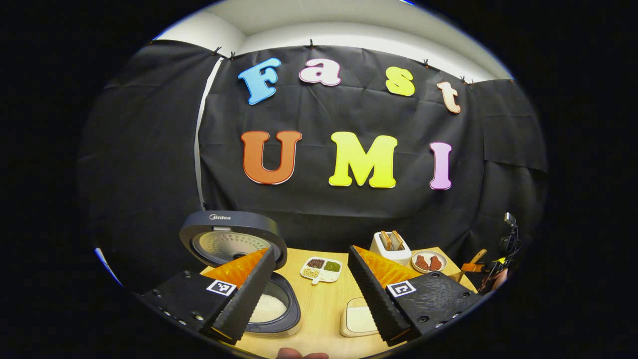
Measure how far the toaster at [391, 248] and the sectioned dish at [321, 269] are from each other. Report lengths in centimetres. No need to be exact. 27 cm
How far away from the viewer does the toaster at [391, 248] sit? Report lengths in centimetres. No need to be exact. 47 cm
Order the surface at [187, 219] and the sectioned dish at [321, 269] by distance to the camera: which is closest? The surface at [187, 219]
